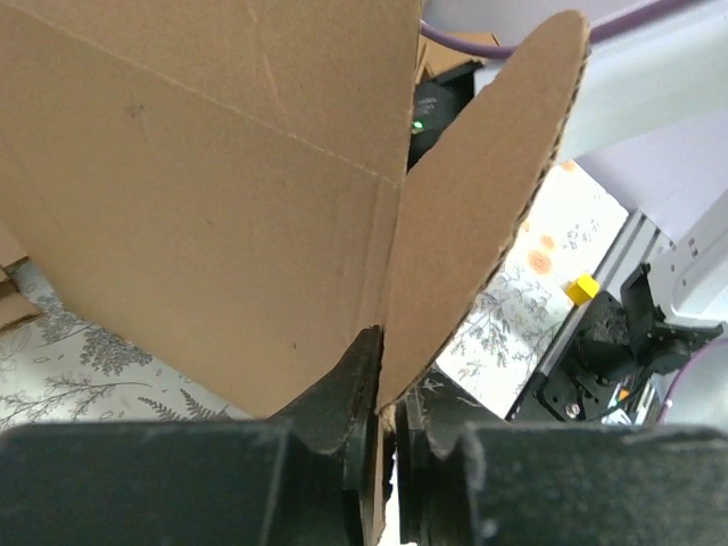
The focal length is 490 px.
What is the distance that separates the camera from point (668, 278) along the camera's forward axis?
39.6 cm

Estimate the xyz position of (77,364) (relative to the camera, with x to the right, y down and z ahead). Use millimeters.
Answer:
(-202, 65, 359)

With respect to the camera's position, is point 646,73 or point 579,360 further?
point 579,360

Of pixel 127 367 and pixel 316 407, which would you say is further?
pixel 127 367

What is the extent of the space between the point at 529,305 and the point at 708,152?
0.354m

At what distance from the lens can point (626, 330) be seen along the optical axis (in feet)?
1.597

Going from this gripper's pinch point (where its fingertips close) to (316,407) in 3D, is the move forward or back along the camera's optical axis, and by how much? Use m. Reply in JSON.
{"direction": "back", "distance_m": 0.065}

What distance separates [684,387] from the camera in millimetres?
567

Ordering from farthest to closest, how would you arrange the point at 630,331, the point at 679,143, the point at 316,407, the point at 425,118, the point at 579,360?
1. the point at 679,143
2. the point at 579,360
3. the point at 630,331
4. the point at 425,118
5. the point at 316,407

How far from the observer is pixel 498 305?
527mm

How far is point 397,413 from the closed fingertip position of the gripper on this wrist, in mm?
68

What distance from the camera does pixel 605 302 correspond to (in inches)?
22.38

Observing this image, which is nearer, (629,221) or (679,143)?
(679,143)

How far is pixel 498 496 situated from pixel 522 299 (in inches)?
21.41

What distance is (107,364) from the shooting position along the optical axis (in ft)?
1.199

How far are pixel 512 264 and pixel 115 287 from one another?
1.385ft

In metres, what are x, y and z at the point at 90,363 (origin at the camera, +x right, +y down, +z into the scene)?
(-0.195, 0.065, 0.362)

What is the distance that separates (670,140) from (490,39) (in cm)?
29.1

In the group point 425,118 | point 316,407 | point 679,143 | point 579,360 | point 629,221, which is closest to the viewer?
point 316,407

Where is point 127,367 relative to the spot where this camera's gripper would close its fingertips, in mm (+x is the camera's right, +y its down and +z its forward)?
(-181, 49, 220)

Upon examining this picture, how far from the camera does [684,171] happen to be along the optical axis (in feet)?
2.167

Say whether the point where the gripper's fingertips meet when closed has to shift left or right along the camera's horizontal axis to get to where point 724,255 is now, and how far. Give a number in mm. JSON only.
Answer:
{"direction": "right", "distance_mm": 253}

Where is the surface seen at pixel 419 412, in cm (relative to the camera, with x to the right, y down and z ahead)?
(0.9, 2.3, 8.1)

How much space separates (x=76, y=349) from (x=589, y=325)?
0.490 m

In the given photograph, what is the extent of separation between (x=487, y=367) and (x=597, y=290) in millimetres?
194

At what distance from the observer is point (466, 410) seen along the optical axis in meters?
0.082

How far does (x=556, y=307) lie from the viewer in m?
0.560
